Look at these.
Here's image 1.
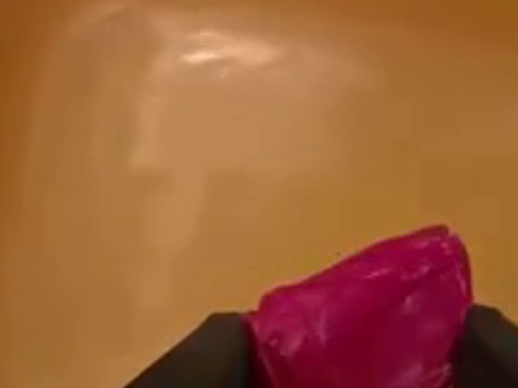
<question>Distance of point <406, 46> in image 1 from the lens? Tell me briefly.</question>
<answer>It's about 18.7 cm away.</answer>
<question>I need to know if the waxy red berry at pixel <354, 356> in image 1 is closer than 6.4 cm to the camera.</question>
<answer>no</answer>
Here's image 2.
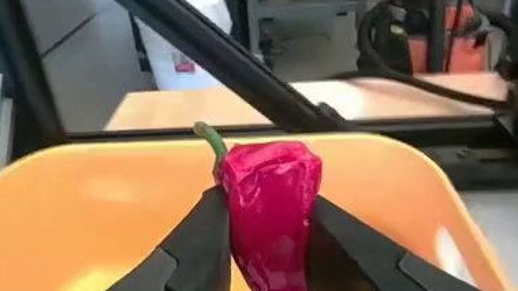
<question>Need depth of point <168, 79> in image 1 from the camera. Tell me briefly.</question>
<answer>Approximately 19.6 cm.</answer>
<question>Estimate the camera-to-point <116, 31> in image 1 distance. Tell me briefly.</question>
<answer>Around 19.5 cm.</answer>
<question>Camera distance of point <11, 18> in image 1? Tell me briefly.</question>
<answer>It's 18.2 cm away.</answer>
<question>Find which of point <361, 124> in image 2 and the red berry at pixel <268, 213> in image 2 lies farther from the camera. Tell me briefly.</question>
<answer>The more distant is point <361, 124> in image 2.</answer>
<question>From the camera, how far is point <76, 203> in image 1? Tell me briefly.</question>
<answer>Roughly 19.9 cm from the viewpoint.</answer>
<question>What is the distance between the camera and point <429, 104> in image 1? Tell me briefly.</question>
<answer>I'd estimate 18.9 cm.</answer>
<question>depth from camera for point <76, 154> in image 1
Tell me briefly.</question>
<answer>Approximately 19.8 cm.</answer>
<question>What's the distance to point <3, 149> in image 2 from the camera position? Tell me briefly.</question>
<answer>I'd estimate 26.4 cm.</answer>
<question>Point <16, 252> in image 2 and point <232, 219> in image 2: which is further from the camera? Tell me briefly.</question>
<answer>I think point <16, 252> in image 2.</answer>
